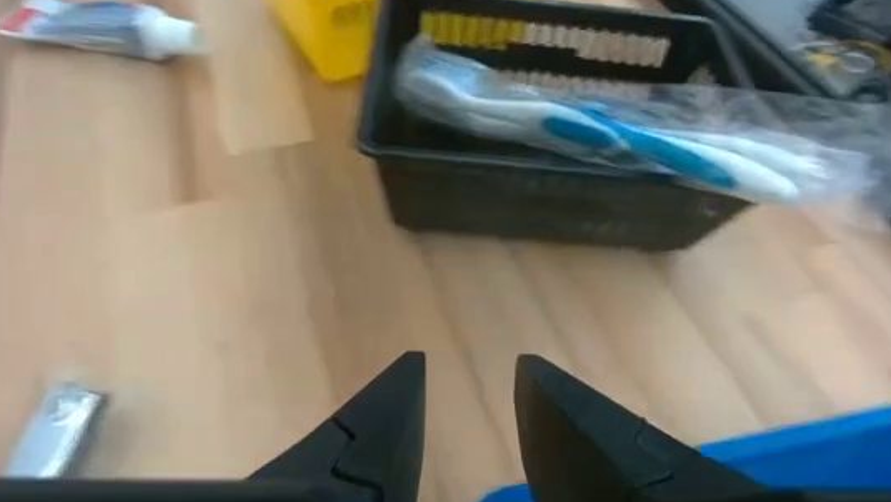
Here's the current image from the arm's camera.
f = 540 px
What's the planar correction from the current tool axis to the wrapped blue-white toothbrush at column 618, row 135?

The gripper should go 5.6cm right and 3.7cm up.

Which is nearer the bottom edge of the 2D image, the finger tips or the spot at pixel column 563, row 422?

The spot at pixel column 563, row 422 is closer to the bottom edge than the finger tips.

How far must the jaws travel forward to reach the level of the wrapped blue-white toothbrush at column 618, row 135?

10.0cm or so.

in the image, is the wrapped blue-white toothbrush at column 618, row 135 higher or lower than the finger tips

In the image, the wrapped blue-white toothbrush at column 618, row 135 appears higher than the finger tips.

